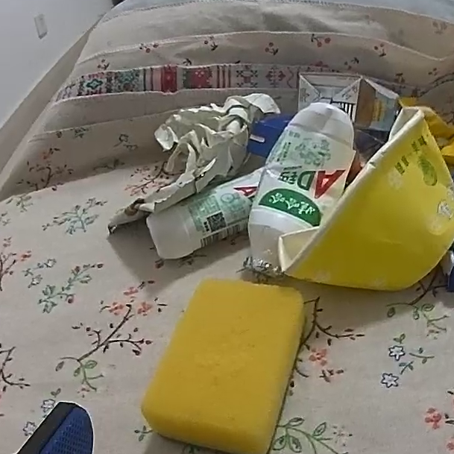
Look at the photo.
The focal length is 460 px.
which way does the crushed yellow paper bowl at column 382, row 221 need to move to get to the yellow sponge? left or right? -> left
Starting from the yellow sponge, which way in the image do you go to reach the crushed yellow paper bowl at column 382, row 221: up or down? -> up
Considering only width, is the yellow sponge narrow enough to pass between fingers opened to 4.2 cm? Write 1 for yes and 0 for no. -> 0
